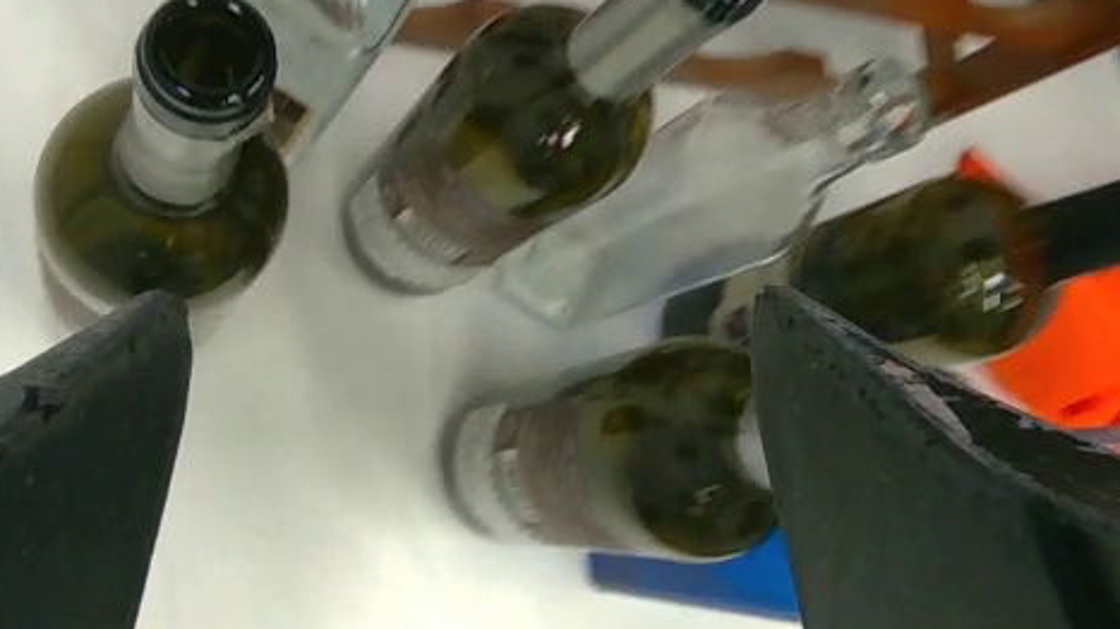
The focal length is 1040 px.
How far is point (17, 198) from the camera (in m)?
0.464
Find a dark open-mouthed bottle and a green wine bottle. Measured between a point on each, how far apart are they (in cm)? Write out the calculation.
Dark open-mouthed bottle: at (516, 145), depth ≈ 34.9 cm
Green wine bottle: at (161, 178), depth ≈ 25.2 cm
Difference across the image ≈ 9.0 cm
Depth difference = 34.9 − 25.2 = 9.7 cm
Total distance = √(difference across the image² + depth difference²) = √(9.0² + 9.7²) = 13.2 cm
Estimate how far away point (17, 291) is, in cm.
45.3
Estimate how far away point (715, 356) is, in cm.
33.7
